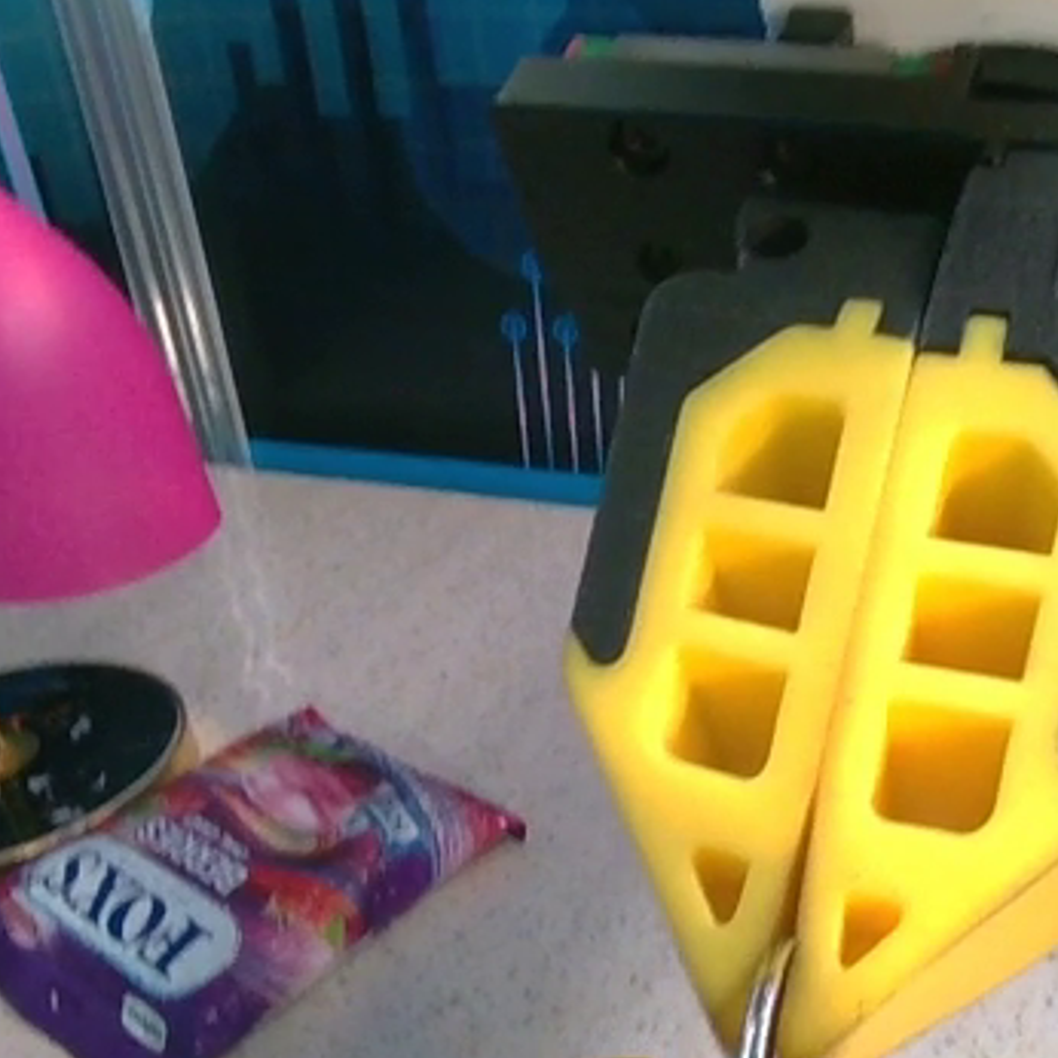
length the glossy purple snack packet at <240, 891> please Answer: 15.2 cm
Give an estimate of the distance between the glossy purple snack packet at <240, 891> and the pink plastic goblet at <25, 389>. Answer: 17.3 cm
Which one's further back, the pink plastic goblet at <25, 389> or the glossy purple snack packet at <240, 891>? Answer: the glossy purple snack packet
